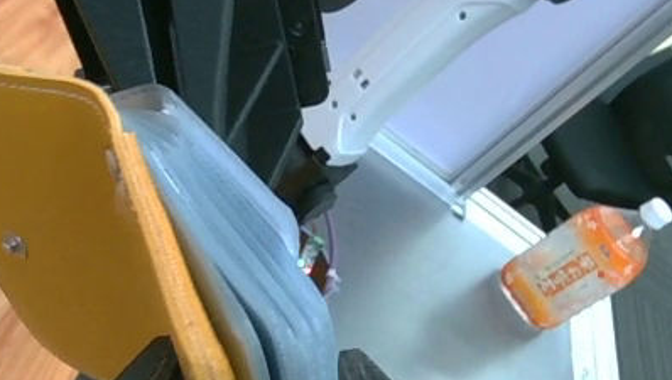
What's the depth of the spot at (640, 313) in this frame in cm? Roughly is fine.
297

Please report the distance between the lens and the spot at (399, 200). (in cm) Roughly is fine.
91

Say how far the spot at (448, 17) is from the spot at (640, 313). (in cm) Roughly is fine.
276

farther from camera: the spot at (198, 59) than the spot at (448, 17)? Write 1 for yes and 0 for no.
0

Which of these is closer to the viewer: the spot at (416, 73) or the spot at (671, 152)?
spot at (416, 73)

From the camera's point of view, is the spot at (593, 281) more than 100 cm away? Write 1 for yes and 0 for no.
0

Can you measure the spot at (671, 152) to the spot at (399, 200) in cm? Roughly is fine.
187

